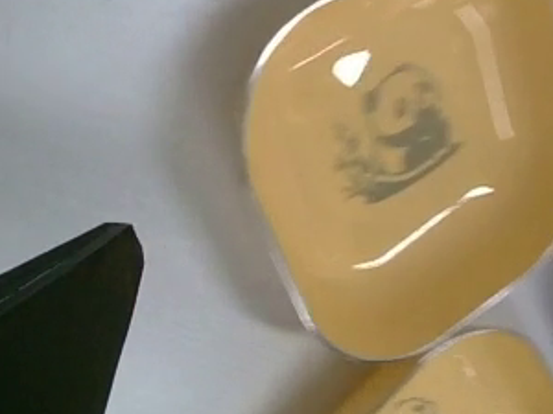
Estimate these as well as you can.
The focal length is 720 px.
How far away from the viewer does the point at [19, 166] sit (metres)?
Roughly 0.234 metres.
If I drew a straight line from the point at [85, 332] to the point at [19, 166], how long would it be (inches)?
Roughly 4.6 inches.
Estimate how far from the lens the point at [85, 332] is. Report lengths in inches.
Roughly 5.1 inches.
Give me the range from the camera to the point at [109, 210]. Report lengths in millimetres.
Roughly 249 millimetres.
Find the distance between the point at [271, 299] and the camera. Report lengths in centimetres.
Roughly 28.6 centimetres.
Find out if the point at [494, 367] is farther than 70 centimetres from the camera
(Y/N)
N.
